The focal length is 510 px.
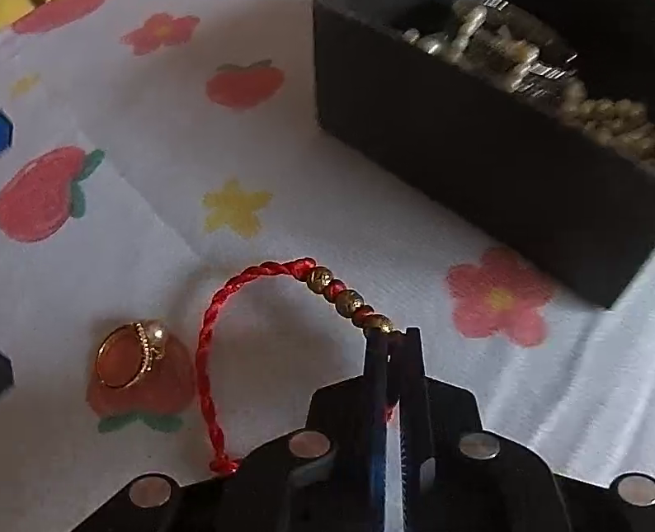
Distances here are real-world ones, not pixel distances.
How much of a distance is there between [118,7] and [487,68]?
0.236 m

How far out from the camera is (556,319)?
5.60 inches

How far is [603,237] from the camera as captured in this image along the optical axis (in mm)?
122

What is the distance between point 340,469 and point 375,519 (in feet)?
0.036

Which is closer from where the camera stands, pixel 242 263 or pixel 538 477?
pixel 538 477

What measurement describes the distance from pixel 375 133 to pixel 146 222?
0.085 m

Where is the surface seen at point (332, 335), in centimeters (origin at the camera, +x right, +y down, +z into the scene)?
(0.1, 2.0, 14.4)

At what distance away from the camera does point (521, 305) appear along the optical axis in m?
0.146

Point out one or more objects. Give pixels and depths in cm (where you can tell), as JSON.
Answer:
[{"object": "black box", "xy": [528, 191], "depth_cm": 13.2}, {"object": "red bracelet", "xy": [231, 315]}]

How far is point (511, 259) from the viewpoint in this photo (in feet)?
0.509

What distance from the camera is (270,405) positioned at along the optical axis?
5.25 inches

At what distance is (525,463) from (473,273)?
0.086 metres

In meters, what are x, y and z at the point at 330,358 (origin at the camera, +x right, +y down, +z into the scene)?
(0.001, 0.026, 0.140)

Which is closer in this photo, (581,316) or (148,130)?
(581,316)

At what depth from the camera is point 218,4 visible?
10.23 inches

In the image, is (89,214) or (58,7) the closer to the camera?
(89,214)

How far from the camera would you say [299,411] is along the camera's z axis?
0.132 m

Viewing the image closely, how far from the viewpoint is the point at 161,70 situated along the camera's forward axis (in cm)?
22.3
